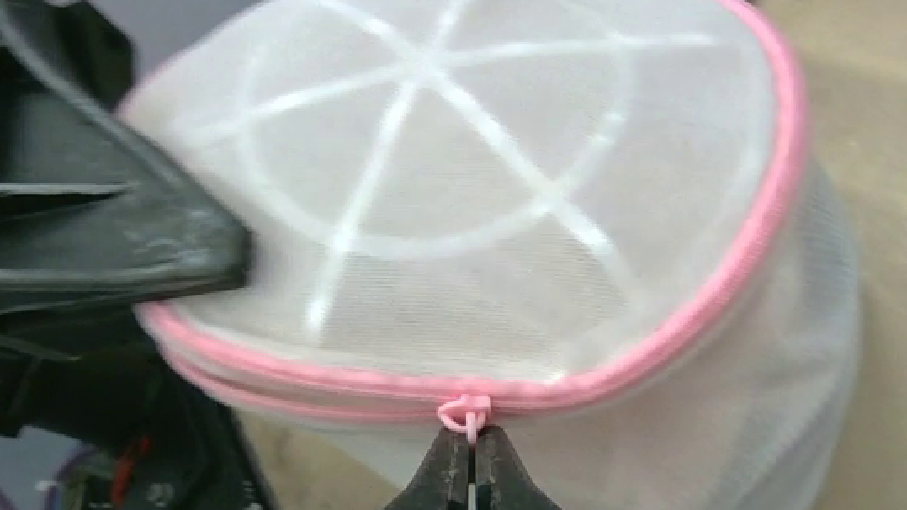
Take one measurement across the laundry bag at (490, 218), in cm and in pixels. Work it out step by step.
Physical size ≈ 18.9 cm
Endpoints: (126, 100), (858, 337)
Size in pixels = √((858 - 126)² + (337 - 100)²) = 769 px
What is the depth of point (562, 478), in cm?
15.7
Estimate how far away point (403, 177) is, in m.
0.154
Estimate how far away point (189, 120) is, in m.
0.169
